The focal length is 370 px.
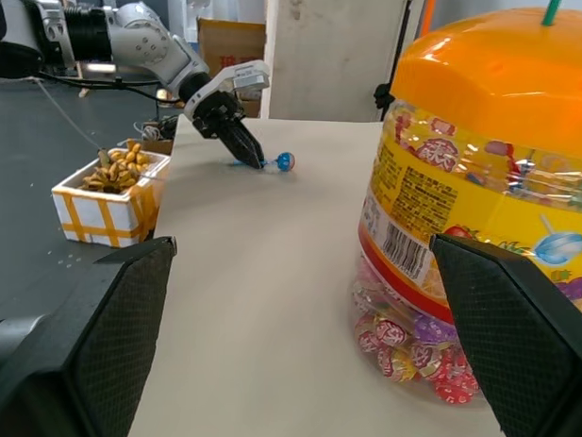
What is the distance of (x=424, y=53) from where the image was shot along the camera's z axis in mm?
172

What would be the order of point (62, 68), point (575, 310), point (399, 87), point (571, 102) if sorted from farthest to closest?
1. point (62, 68)
2. point (399, 87)
3. point (571, 102)
4. point (575, 310)

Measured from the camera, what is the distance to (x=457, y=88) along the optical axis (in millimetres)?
155

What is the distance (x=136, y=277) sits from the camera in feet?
0.250

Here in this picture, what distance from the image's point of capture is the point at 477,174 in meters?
0.160

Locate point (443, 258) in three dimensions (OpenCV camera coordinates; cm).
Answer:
(4.1, 1.1, 9.9)

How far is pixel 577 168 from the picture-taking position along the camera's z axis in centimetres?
14.3

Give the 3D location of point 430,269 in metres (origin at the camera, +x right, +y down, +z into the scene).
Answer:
(0.073, 0.027, 0.195)

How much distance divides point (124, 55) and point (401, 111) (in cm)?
36.6

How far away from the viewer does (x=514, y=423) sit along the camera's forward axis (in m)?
0.069

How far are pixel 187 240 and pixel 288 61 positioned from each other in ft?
2.833

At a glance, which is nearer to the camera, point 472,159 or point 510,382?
point 510,382

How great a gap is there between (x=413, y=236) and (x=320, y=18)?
995 millimetres

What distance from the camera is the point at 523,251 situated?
166mm

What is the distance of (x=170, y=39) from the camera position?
17.68 inches

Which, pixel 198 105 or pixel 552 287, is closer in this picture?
pixel 552 287

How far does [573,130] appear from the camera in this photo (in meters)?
0.136

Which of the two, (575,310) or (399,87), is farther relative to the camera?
(399,87)

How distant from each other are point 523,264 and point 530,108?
93mm

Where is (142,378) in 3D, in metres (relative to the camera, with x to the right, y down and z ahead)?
(-0.032, 0.035, 0.080)

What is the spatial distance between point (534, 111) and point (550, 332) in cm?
11.0

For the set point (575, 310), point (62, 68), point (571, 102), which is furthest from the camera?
point (62, 68)

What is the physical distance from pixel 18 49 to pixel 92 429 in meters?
0.419
